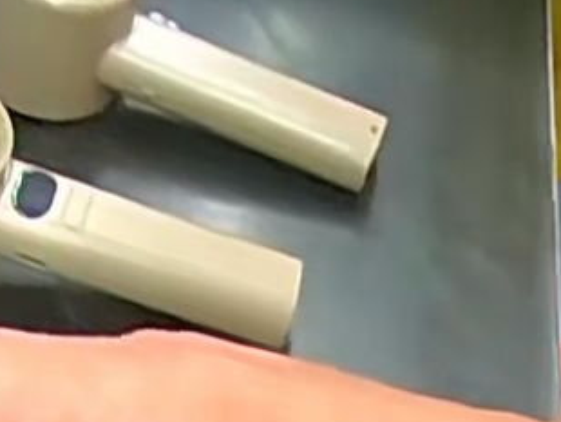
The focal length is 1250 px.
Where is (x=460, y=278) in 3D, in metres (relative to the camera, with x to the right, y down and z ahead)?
(0.066, 0.025, 0.464)

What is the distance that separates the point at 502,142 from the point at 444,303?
0.079m

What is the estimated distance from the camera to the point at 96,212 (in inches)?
15.85

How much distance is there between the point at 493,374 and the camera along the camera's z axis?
1.470ft

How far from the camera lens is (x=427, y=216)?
479 millimetres

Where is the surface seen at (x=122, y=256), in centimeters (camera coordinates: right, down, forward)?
(-5.1, 1.5, 40.2)

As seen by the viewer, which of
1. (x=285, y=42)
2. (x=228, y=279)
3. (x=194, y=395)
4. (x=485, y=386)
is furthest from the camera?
(x=285, y=42)

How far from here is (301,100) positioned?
0.463 meters

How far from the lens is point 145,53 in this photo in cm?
46.8

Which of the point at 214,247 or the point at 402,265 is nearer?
the point at 214,247

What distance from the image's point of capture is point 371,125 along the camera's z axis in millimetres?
465

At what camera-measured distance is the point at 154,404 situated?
152 mm

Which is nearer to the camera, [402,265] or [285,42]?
[402,265]

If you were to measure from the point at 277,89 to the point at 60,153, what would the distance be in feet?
0.282

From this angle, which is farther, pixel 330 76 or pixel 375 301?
pixel 330 76

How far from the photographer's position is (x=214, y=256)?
406 mm

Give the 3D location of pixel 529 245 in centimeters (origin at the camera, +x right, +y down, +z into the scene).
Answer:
(9.5, 1.3, 48.6)

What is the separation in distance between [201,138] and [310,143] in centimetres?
4.1

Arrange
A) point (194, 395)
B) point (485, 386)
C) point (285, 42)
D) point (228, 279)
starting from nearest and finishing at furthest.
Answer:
point (194, 395), point (228, 279), point (485, 386), point (285, 42)

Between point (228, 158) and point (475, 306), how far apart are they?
0.106 m

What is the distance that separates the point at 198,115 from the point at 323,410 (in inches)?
12.45

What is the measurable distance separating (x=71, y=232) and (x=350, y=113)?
0.396ft

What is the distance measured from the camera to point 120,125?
0.478m
